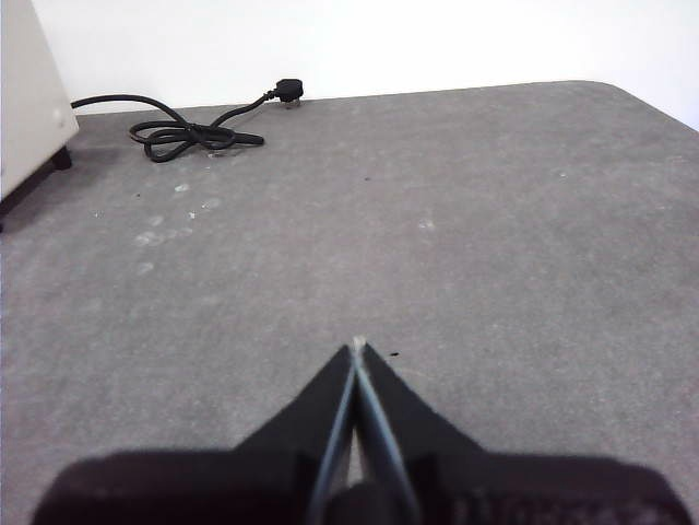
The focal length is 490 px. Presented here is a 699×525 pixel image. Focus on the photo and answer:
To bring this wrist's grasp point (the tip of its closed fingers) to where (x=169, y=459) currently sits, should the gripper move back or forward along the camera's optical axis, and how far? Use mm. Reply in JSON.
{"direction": "back", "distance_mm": 78}

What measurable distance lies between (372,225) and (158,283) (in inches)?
6.74

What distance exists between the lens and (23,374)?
0.944 feet

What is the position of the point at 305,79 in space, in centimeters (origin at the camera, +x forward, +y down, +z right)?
(70.2, -25.8, -7.5)

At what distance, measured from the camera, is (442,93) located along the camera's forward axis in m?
0.715

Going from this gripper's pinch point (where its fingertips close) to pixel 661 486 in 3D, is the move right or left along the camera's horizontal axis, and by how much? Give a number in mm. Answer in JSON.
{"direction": "right", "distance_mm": 33}

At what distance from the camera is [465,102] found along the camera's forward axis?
67.4 centimetres

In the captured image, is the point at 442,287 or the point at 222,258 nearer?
the point at 442,287

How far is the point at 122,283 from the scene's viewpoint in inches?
14.09

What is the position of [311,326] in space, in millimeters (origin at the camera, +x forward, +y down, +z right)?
(311, 41, -29)

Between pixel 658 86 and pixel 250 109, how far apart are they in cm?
59.1

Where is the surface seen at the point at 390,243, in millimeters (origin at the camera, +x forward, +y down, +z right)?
(386, -14, 25)

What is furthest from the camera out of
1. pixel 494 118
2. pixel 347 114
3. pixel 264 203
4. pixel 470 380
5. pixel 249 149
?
pixel 347 114

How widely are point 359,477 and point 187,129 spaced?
1.481ft

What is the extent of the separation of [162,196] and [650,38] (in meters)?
0.684

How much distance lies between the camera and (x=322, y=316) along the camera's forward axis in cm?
31.9

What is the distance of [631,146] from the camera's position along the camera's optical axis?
51.9 centimetres

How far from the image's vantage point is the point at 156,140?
55.5 cm

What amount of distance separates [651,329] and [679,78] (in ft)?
1.975

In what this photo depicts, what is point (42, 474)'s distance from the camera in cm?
23.3

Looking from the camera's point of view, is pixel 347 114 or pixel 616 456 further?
pixel 347 114

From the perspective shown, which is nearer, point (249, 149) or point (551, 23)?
point (249, 149)

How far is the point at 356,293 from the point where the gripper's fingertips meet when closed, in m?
0.203

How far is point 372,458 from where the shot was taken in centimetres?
9.9

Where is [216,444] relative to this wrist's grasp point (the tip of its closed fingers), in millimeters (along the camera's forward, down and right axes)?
(110, 65, -70)

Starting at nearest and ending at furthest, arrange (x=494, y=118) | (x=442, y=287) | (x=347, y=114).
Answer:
(x=442, y=287), (x=494, y=118), (x=347, y=114)

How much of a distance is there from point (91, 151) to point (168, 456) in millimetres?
616
